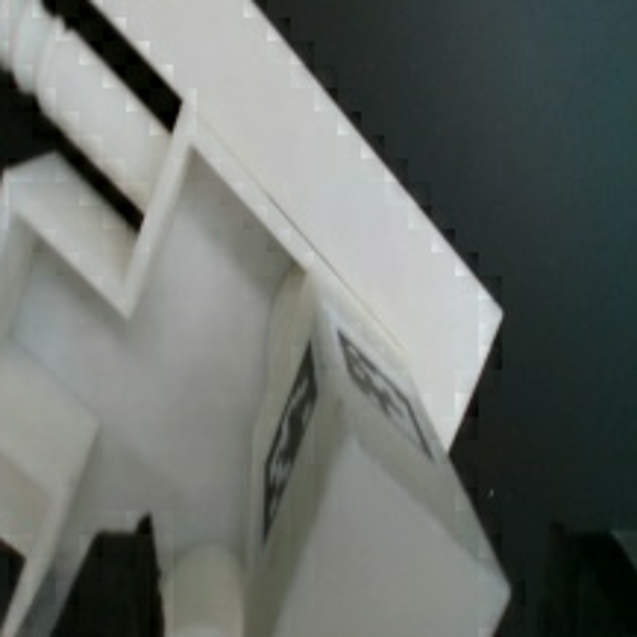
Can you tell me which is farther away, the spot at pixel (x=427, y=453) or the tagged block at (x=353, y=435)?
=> the spot at pixel (x=427, y=453)
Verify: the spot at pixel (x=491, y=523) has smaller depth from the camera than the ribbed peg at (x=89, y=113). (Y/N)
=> N
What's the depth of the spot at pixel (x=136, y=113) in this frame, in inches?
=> 5.0 in
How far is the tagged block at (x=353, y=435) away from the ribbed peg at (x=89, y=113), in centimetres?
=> 9.8 cm
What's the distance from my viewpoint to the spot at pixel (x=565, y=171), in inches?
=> 6.3 in
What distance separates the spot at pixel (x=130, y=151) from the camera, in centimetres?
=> 12.8 cm
